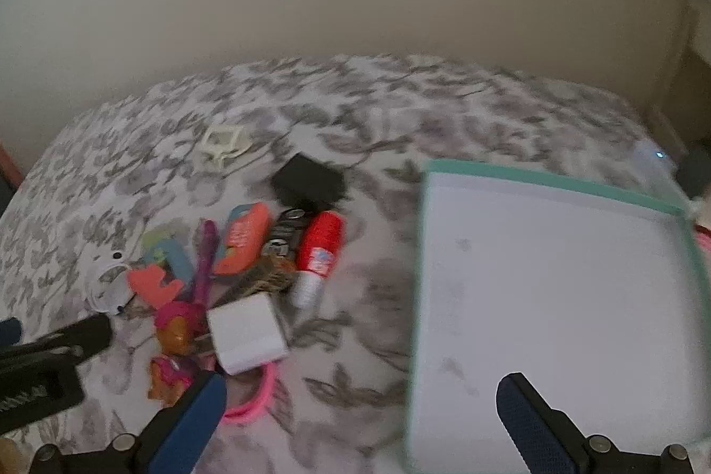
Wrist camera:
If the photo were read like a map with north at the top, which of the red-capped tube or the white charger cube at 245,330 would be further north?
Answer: the red-capped tube
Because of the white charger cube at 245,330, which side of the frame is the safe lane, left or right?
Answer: right
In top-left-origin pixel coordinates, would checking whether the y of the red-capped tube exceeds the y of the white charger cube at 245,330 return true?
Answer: no
